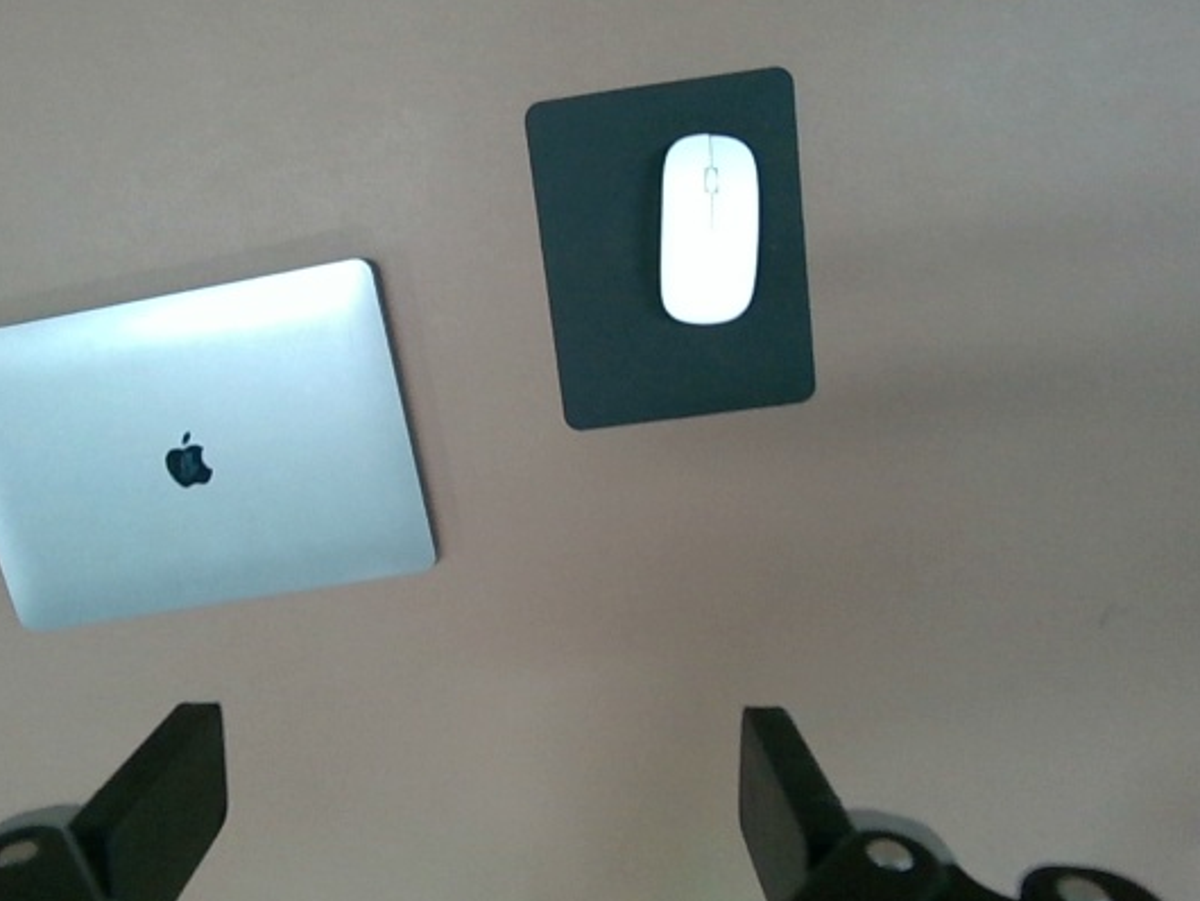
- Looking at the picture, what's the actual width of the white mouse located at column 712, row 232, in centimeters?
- 5.7 centimeters.
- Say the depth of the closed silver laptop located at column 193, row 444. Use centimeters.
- 58.3 centimeters.
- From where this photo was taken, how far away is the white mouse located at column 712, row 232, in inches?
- 20.6 inches.
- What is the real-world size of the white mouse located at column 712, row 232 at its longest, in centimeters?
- 11.3 centimeters.
